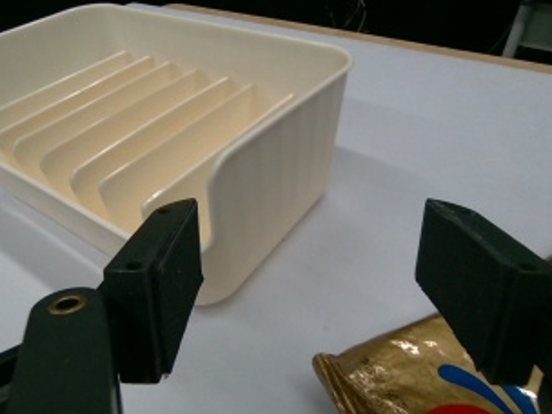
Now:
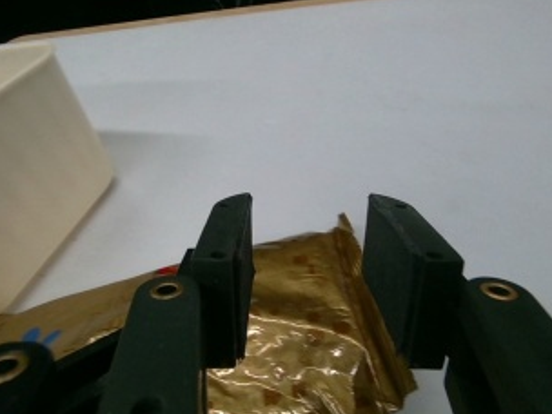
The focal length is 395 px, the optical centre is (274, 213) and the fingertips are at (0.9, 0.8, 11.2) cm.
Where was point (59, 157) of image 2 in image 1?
[312, 161]
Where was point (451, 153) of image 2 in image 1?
out of view
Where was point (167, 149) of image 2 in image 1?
[375, 175]
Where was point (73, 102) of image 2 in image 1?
[338, 113]
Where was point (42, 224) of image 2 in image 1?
[279, 220]
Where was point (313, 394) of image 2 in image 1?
out of view
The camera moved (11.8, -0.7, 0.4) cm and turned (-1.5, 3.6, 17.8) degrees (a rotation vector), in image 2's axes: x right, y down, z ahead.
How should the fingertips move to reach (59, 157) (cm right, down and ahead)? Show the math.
Same point in image 1: (312, 161)
Lens distortion: small
With the camera's turn undone = (312, 161) rotated by (1.5, -3.6, -17.8) degrees = (268, 145)
Disparity in x = 268 - 59 = 209 px
Pixels from centre = 268 - 274 = -6 px
Depth = (focal length * move right - pixels from centre * move ahead) / disparity = (395 * 11.8 - (-6) * 0.4) / 209 = (4661 - (-2.4)) / 209 = 4663.4 / 209 = 22.3 cm
Right of the camera = (x - centre x) * depth / focal length = (59 - 274) * 22.3 / 395 = -12.1 cm
Down from the camera = (y - centre y) * depth / focal length = (157 - 213) * 22.3 / 395 = -3.2 cm
From the fingertips = (right, down, depth) - fingertips = (-12.1, -3.2, 22.3) - (0.9, 0.8, 11.2) = (-13.0, -4.0, 11.1) cm
Would closing now pinch that exact spot? no
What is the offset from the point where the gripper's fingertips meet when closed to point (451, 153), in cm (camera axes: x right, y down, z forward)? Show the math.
Same point in image 1: out of view, so can't triangulate
Estimated depth: about 21.8 cm
Right of the camera = (x - centre x) * depth / focal length = (451 - 274) * 21.8 / 395 = 9.8 cm
Down from the camera = (y - centre y) * depth / focal length = (153 - 213) * 21.8 / 395 = -3.3 cm
From the fingertips = (right, down, depth) - fingertips = (9.8, -3.3, 21.8) - (0.9, 0.8, 11.2) = (8.9, -4.1, 10.6) cm
Would closing now pinch that exact spot? no
